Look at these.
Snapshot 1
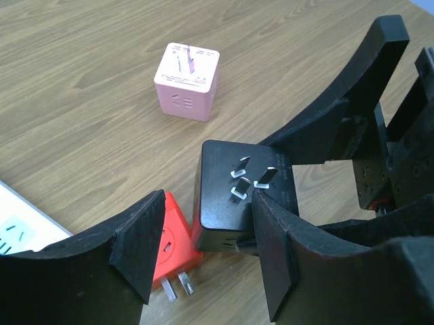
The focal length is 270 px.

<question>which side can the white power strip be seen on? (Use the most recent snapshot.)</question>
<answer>left</answer>
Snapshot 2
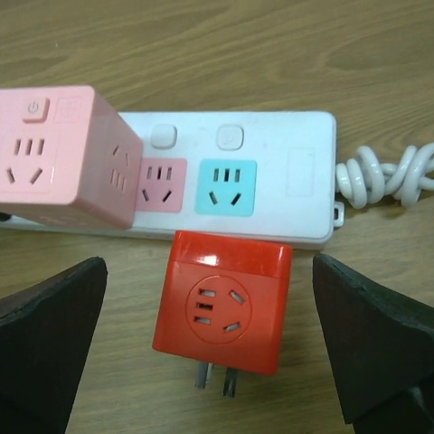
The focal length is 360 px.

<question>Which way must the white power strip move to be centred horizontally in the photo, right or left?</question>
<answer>left</answer>
